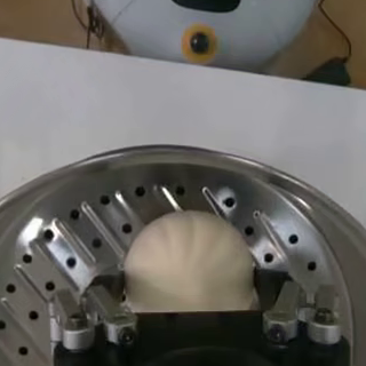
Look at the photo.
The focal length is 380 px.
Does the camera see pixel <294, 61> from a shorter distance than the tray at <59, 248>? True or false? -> False
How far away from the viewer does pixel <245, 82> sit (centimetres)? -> 41.2 centimetres
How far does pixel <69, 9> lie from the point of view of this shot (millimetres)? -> 1108 millimetres
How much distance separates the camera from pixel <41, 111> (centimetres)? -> 39.5 centimetres
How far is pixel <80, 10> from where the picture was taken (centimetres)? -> 111.0 centimetres
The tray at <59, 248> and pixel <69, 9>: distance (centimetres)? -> 103.8 centimetres
